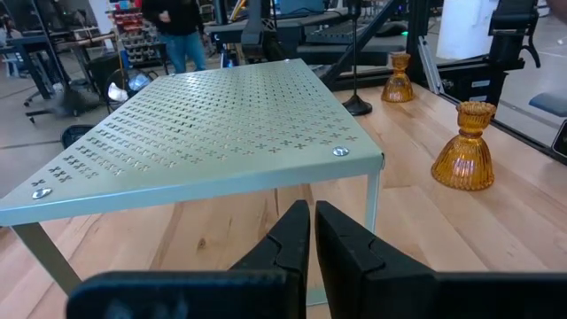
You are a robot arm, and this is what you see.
**Question:** Give the along-axis distance from the fingertip plane to the amber candle stick holder near x=462, y=169.
**Answer:** 0.221 m.

**Question:** How far must I translate sideways so my jaws align with the amber candle stick holder near x=462, y=169?
**Answer:** 0.199 m right.

